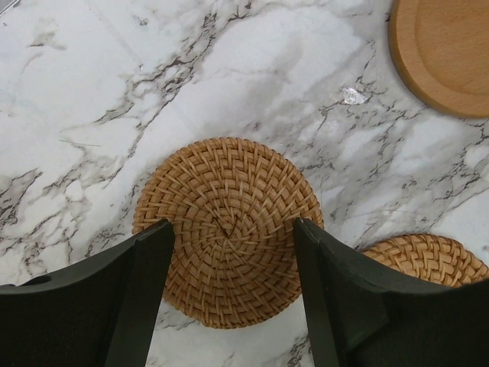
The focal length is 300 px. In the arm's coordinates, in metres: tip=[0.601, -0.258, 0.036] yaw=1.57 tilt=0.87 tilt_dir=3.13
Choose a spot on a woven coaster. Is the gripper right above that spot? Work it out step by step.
Woven coaster: pixel (231, 196)
Spot straight below the gripper: (232, 224)
Error right in the image ≈ -0.001 m
Error up in the image ≈ 0.014 m
Image right, in the arm's axes = (cos(yaw), sin(yaw)) = (cos(1.57), sin(1.57)) = (0.001, 1.000)
Image up, in the arm's axes = (-sin(yaw), cos(yaw)) = (-1.000, 0.001)
Move = error right × image right + error up × image up = -0.001 × (0.001, 1.000) + 0.014 × (-1.000, 0.001) = (-0.014, -0.001) m
Target = tip + move = (0.601, -0.258) + (-0.014, -0.001) = (0.587, -0.259) m
Length of the move = √((-0.014)² + (-0.001)²) = 0.014 m
Lined up (within 0.02 m)? 0.014 < 0.02, so yes
